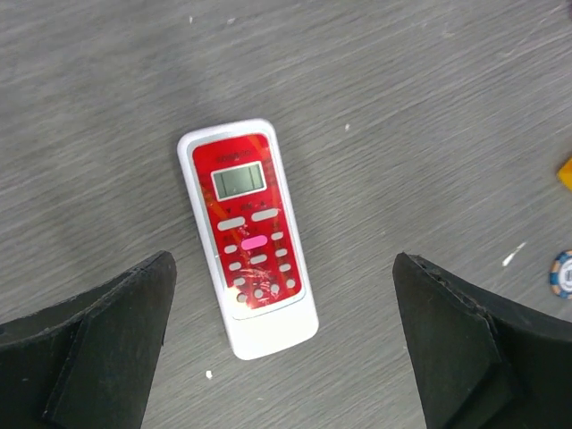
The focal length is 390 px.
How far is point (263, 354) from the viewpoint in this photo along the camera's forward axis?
0.744 ft

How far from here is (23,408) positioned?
6.4 centimetres

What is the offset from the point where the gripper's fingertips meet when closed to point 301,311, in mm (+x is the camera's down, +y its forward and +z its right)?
(39, 80, 8)

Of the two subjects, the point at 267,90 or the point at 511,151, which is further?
the point at 511,151

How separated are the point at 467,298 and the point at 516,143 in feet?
0.76

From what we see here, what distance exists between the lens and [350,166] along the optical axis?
0.805 feet

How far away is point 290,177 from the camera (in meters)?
0.24

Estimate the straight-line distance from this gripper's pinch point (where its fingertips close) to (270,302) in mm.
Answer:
80

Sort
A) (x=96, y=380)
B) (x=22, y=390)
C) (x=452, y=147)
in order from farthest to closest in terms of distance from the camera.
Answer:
(x=452, y=147)
(x=96, y=380)
(x=22, y=390)

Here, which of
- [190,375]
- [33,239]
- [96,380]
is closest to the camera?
[96,380]

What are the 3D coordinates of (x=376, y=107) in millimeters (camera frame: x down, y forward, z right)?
(-69, 246, 58)

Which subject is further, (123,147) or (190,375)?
(190,375)

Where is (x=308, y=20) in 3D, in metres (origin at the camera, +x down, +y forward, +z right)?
(-0.116, 0.229, 0.014)

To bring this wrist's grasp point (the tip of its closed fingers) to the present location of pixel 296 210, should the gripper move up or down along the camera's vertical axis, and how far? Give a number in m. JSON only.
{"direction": "up", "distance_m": 0.021}

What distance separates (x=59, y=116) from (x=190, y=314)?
0.418ft

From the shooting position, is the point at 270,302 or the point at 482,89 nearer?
the point at 270,302

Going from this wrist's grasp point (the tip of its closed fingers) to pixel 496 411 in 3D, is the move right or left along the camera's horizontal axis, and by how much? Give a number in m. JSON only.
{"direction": "right", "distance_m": 0.042}

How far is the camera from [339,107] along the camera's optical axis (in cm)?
23.9

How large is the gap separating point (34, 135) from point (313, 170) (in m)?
0.15

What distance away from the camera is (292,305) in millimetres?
226

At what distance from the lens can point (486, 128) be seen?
0.884 feet

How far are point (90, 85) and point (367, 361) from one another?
238mm

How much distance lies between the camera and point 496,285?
0.936 feet

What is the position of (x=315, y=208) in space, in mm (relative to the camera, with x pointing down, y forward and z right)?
(-4, 242, 18)

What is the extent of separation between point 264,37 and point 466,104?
14.5cm

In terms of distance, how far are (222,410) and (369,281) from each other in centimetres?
12.3

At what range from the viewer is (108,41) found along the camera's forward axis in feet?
0.67
